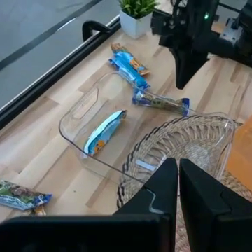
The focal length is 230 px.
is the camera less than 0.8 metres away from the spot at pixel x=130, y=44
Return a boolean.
true
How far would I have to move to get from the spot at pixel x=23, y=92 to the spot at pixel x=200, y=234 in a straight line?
It's about 0.52 metres.
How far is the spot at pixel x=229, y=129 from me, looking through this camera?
It's about 0.48 metres away.
